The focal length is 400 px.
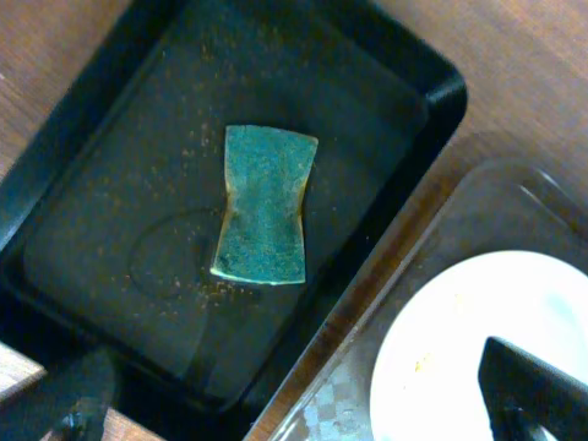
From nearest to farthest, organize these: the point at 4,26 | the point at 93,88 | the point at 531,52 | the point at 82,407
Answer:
the point at 82,407 < the point at 93,88 < the point at 4,26 < the point at 531,52

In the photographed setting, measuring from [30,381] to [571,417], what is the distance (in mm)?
94

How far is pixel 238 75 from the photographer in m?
0.26

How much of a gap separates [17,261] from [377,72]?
0.26 metres

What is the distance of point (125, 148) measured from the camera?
0.829 ft

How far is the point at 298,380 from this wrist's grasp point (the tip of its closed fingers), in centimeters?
18.9

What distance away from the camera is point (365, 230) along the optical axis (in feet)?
0.87

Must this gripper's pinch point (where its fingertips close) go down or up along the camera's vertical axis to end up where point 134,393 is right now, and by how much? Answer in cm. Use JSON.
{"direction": "down", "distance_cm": 7.2}

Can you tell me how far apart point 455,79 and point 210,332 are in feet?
0.72

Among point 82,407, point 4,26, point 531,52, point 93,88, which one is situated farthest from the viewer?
point 531,52

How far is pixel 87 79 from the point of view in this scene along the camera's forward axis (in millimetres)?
216

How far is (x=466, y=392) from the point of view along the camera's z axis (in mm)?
281

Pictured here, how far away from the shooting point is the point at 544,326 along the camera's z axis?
286 millimetres

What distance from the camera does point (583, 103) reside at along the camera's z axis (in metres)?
0.29

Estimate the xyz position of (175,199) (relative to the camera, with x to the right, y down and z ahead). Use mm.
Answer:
(-76, -14, 257)

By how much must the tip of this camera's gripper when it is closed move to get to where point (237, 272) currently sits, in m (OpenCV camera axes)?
(-0.034, -0.003, 0.142)

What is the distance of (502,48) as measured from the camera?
0.919 ft

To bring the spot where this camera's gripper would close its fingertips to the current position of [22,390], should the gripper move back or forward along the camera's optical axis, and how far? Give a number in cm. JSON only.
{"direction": "back", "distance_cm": 2.6}

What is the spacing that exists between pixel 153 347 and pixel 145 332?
0.44 inches

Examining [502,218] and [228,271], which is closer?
[228,271]

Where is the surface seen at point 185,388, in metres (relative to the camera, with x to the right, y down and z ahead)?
(-0.071, 0.110, 0.260)

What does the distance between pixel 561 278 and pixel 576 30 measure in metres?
0.18

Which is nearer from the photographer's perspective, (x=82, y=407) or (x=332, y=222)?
(x=82, y=407)

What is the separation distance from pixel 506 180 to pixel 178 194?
22.7 centimetres

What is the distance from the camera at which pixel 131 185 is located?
25.4cm

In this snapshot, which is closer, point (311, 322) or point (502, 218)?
point (311, 322)

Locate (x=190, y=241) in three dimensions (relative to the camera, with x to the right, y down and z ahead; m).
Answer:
(-0.067, 0.014, 0.259)
